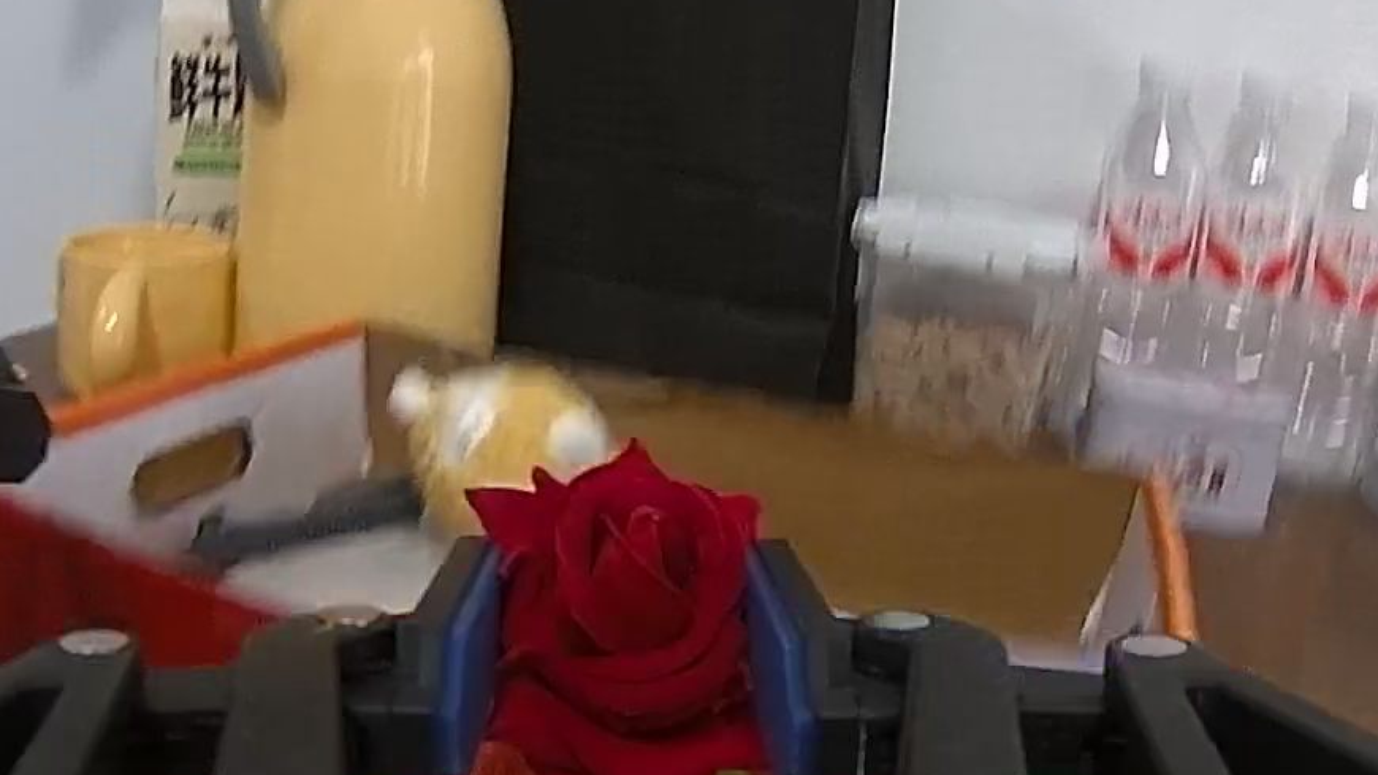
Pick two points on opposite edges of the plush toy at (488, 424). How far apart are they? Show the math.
Real size ≈ 5.2 cm
Endpoints: (412, 467), (567, 381)
Size in pixels = √((567 - 412)² + (467 - 381)²) = 177 px
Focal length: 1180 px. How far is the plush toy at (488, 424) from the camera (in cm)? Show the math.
Distance from the camera = focal length × real size / size in pixels = 1180 × 5.2 / 177 = 34.7 cm
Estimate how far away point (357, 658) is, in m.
0.098
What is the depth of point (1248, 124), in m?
0.602
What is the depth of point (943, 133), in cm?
68.9
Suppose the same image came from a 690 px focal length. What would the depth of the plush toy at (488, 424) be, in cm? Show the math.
Distance from the camera = focal length × real size / size in pixels = 690 × 5.2 / 177 = 20.3 cm
